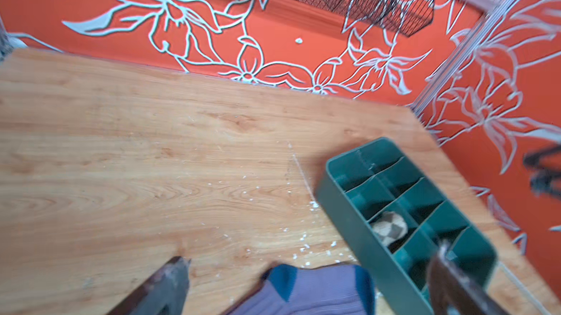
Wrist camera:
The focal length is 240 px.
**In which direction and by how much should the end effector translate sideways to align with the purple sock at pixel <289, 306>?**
left 1.7 centimetres

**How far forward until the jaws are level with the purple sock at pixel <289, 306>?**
14.1 centimetres

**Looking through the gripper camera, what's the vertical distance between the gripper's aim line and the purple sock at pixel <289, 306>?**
down 27.6 centimetres

